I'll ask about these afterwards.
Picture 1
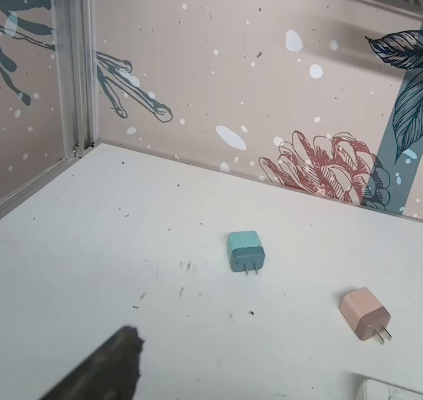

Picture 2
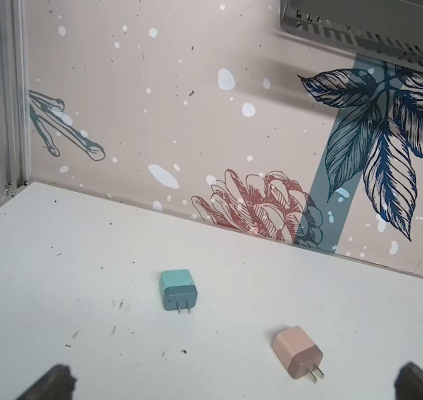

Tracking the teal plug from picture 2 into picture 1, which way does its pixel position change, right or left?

right

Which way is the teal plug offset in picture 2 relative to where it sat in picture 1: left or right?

left

